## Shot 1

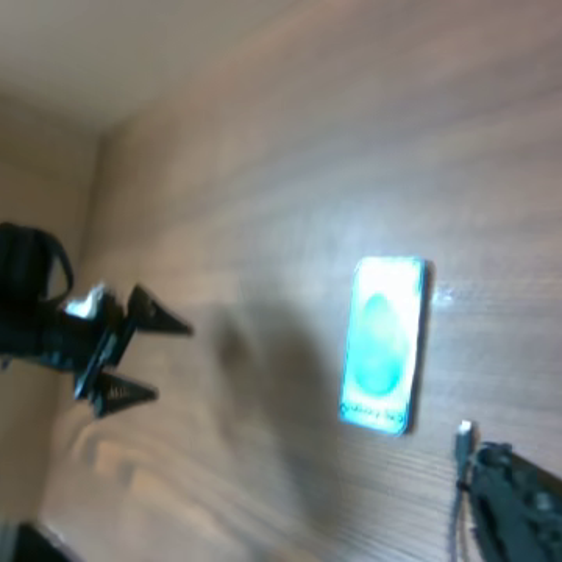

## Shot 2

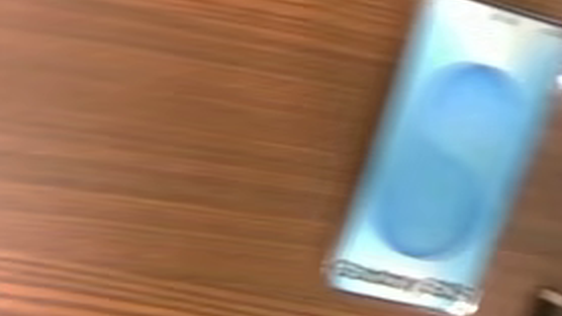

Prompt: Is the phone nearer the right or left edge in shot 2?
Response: Right

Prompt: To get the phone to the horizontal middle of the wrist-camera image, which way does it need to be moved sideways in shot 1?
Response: Left

